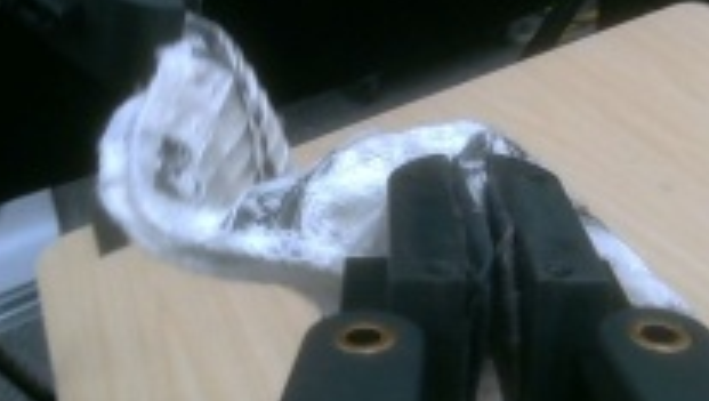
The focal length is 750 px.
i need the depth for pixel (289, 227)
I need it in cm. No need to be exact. about 14 cm
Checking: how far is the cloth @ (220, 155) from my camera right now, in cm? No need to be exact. about 15 cm
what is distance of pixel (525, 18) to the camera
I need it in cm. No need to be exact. about 156 cm
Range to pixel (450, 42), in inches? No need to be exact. about 54 in
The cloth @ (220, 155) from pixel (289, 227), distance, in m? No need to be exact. about 0.02 m
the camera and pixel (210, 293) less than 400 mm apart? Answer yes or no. no
